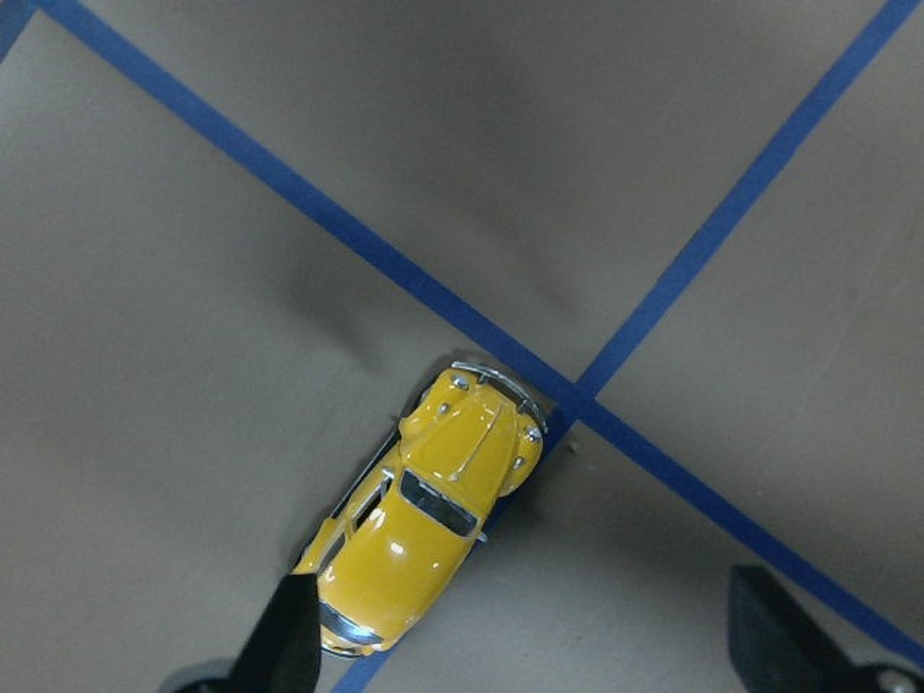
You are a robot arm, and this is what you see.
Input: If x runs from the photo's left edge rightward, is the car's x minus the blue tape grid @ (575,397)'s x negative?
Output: yes
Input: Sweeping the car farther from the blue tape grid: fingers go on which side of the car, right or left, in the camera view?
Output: right
